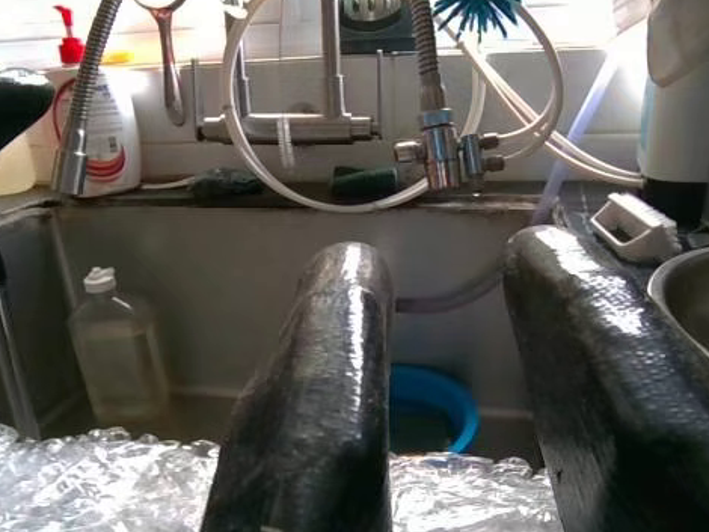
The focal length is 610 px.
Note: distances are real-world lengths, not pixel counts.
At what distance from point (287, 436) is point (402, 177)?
507 millimetres

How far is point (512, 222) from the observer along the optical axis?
20.61 inches

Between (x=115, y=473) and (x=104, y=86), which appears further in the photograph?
(x=104, y=86)

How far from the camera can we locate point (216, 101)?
60.8cm

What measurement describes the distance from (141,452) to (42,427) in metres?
0.517

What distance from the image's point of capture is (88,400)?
66.0cm

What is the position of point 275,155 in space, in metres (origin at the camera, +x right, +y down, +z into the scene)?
(-0.077, -0.108, 0.582)

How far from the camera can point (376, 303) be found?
7.6 cm

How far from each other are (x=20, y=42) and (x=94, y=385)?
14.96 inches

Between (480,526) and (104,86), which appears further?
(104,86)

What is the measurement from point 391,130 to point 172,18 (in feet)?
0.878

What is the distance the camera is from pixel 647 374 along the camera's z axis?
58 millimetres

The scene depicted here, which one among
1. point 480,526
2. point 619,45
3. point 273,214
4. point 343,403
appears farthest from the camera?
point 273,214

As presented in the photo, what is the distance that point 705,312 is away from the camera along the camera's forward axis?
23.3cm

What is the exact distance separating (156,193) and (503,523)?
1.850 feet

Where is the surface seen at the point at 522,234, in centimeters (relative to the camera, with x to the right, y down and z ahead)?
(2.6, -0.5, 9.2)

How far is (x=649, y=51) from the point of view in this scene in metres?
0.385

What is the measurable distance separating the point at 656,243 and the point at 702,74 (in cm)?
12.4

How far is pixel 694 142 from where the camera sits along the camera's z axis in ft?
1.272

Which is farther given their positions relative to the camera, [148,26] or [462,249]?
[148,26]

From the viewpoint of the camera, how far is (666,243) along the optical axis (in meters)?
0.336

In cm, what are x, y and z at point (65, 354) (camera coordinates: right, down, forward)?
(-31.6, 9.7, 65.5)

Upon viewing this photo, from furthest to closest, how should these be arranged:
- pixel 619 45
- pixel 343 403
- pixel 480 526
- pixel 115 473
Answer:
pixel 619 45
pixel 115 473
pixel 480 526
pixel 343 403
